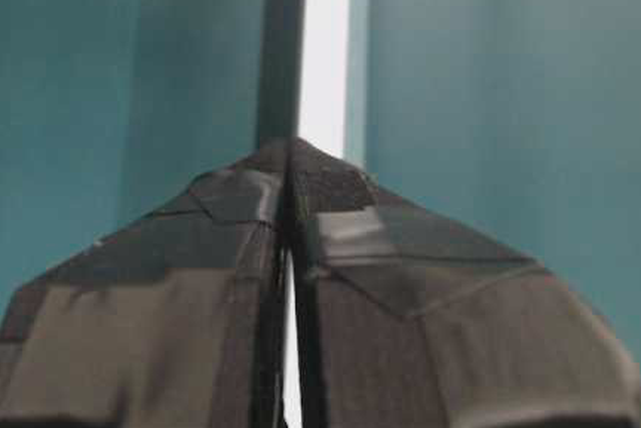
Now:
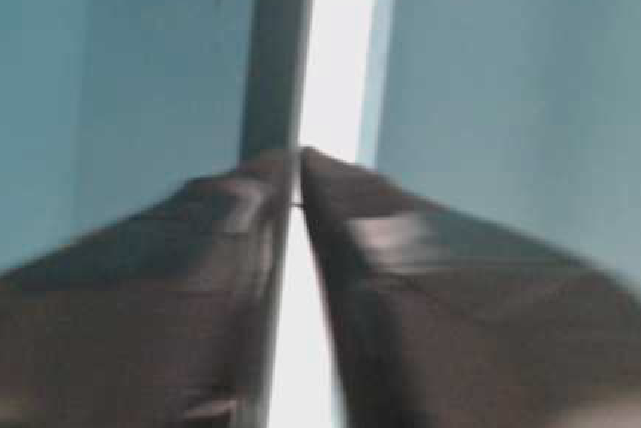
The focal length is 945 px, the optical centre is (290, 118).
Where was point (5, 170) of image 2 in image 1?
hidden
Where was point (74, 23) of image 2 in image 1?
[103, 225]
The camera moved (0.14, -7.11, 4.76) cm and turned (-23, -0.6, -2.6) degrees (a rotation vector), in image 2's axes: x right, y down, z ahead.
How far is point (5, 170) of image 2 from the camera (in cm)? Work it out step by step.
Same point in image 1: hidden, so can't triangulate
Depth ≈ 28.1 cm
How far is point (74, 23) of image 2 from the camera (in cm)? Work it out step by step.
Same point in image 1: (103, 225)
Lens distortion: small
Corrected for the turn = (103, 225) rotated by (23, 0.6, 2.6) degrees = (111, -171)
Disparity in y = -171 - 23 = -194 px
Pixels from centre = -171 - 118 = -289 px
Depth = (focal length × move down - pixels from centre × move ahead) / disparity = (945 × (-7.11) - (-289) × 4.76) / (-194) = (-6718.95 - (-1375.64)) / (-194) = -5343.31 / (-194) = 27.5 cm
